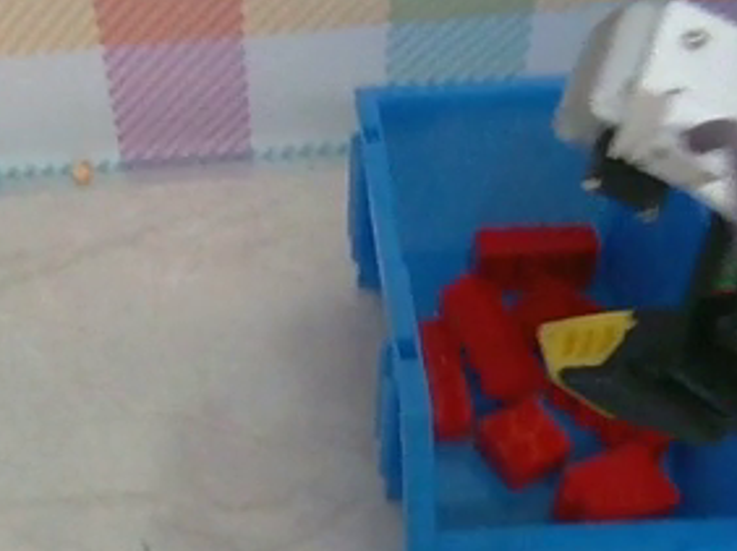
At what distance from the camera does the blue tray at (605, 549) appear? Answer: 42.7 cm.
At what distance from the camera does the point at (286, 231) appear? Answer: 62.2 cm.
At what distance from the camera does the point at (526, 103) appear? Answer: 54.0 cm.
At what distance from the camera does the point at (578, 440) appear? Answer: 52.5 cm.
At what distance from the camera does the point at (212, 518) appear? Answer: 48.9 cm.
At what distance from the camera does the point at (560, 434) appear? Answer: 50.8 cm.
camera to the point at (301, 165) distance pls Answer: 68.9 cm.
